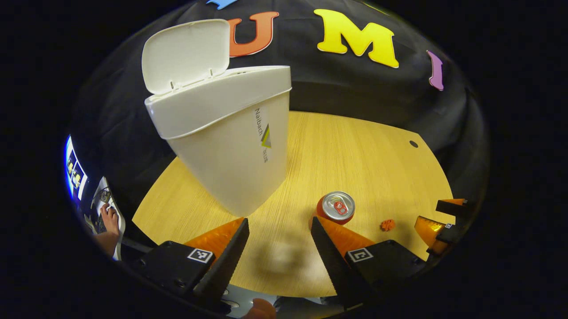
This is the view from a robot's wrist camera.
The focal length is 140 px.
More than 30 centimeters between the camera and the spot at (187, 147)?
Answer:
no
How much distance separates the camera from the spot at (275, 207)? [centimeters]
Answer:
around 28.7 centimeters
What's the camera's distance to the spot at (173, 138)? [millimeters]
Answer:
around 98 millimeters
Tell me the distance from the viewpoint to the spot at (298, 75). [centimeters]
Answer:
around 45.0 centimeters
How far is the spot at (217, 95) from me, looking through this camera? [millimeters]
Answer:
around 102 millimeters
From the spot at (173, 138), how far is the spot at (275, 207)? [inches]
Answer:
around 9.7 inches
